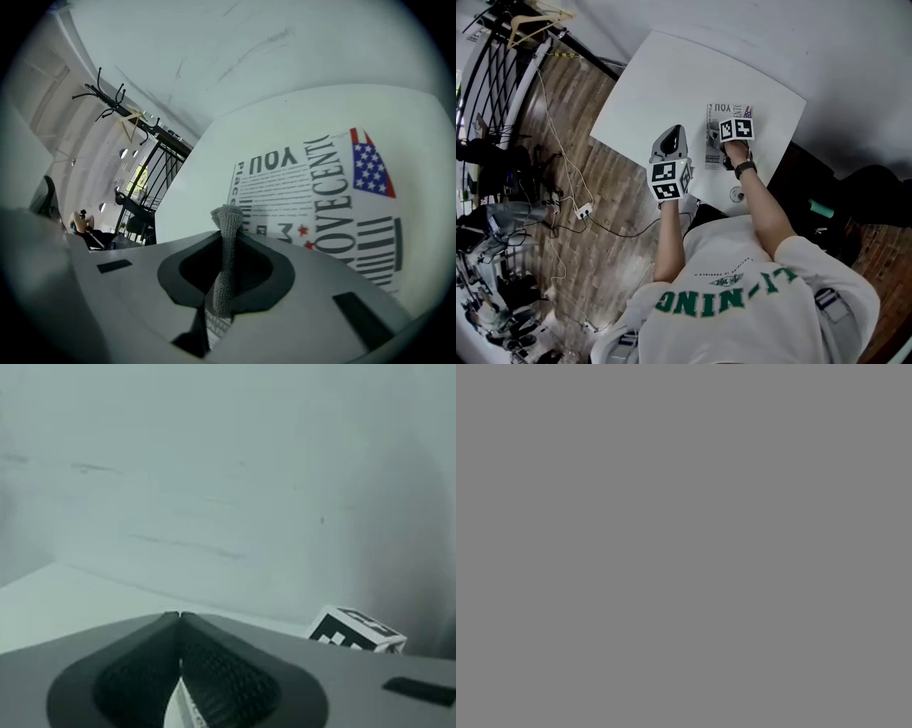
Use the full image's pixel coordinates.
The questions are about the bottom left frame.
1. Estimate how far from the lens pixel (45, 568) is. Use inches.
Looks like 19.5 in.
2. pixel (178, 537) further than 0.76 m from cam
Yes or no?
no
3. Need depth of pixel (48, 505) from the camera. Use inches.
It's about 20.0 in away.
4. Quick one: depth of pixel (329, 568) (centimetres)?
Approximately 54.6 cm.
